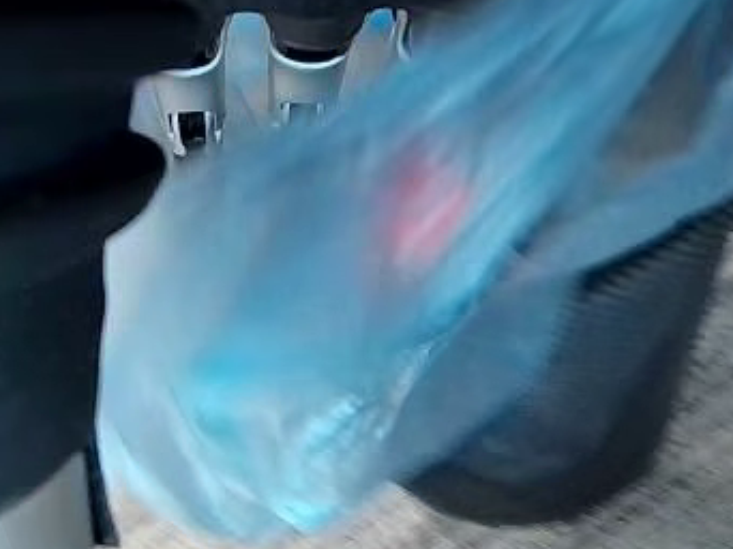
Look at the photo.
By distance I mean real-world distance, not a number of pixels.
Prompt: How far is the spot at pixel <61, 406> located from the spot at pixel <5, 397>?
Response: 0.006 m

Prompt: What depth does the camera see the spot at pixel <127, 73> at?
(a) 0.233 m
(b) 0.049 m
(c) 0.139 m
(d) 0.082 m
Response: (b)

Prompt: Check whether the distance from the camera to the spot at pixel <305, 69> is below 0.3 m.
(a) Yes
(b) No
Response: (a)

Prompt: Tell me how far into the scene the spot at pixel <41, 67> sits, measured from the camera.
(a) 0.130 m
(b) 0.043 m
(c) 0.025 m
(d) 0.075 m
Response: (b)

Prompt: If I drew a straight line from the spot at pixel <127, 73> to the spot at pixel <200, 22>, how long would it be?
Response: 0.011 m

Prompt: What distance separates the spot at pixel <200, 22> from the camera?
(a) 0.190 m
(b) 0.057 m
(c) 0.127 m
(d) 0.085 m
Response: (b)

